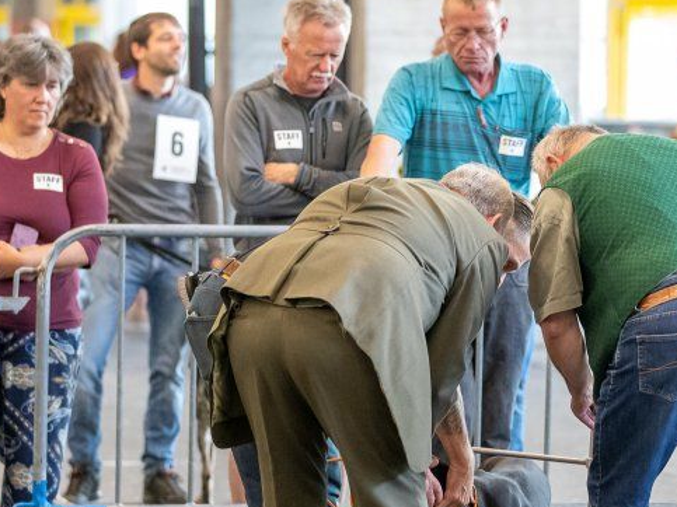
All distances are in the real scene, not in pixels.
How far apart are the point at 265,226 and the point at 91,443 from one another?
275 centimetres

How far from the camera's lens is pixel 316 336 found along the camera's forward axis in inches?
405

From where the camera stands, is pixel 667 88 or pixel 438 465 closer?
pixel 438 465

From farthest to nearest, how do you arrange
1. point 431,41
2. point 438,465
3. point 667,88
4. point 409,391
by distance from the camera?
point 667,88 → point 431,41 → point 438,465 → point 409,391

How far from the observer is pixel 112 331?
17.8 metres

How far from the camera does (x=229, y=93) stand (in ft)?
88.9

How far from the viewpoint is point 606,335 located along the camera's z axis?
11.2m

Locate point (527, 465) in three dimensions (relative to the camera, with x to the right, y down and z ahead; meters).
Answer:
(0.54, 0.60, 12.10)

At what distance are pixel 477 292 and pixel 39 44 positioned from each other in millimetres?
3549

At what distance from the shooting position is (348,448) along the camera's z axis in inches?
412

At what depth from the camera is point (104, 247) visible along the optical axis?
705 inches

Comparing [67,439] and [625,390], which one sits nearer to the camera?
[625,390]

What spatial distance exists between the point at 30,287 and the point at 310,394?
12.4ft

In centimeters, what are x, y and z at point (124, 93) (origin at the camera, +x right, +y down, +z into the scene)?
(-89, -66, 1765)

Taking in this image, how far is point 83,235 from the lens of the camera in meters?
13.9

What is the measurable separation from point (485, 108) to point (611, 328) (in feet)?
12.7

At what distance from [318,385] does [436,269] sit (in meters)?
0.41

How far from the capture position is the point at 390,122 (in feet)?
48.7

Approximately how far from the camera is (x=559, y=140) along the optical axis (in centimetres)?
1150

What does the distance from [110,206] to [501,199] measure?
735cm

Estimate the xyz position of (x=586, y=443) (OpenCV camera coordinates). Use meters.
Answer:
(1.26, 0.96, 21.58)

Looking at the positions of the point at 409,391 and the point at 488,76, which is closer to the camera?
the point at 409,391

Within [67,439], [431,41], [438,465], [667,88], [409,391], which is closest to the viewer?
[409,391]
